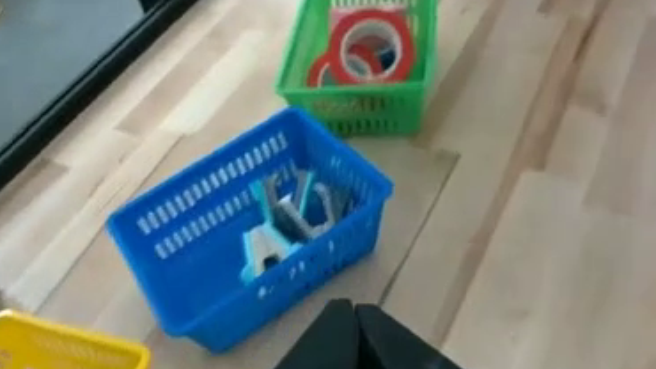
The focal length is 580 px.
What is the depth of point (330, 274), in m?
0.370
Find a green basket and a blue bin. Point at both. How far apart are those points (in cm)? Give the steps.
Green basket: at (360, 109), depth: about 42.7 cm
Blue bin: at (179, 227), depth: about 40.1 cm
Gap in the image plane: about 15.6 cm
Depth gap = 42.7 - 40.1 = 2.6 cm
Straight-line distance = sqrt(gap in the image plane^2 + depth gap^2) = sqrt(15.6^2 + 2.6^2) = 15.8 cm
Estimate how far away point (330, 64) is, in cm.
43.3
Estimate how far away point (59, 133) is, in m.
0.545
